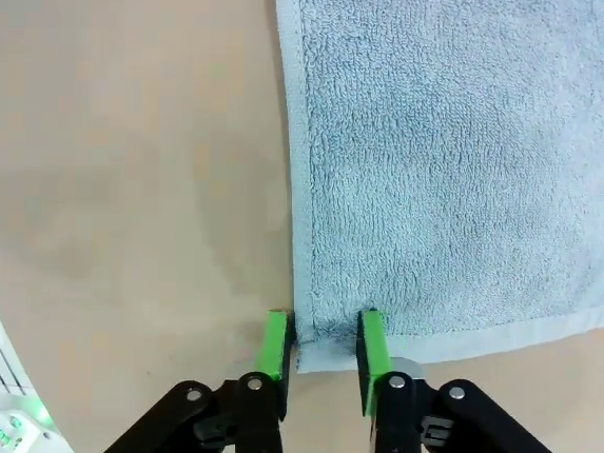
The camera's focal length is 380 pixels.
The spot at (221, 310) is at a depth of 149mm.
The spot at (158, 106) is at a depth of 122mm.
The spot at (533, 8) is at a depth of 111mm.
The spot at (270, 268) is at a depth of 144mm.
The spot at (42, 34) is at a depth of 109mm.
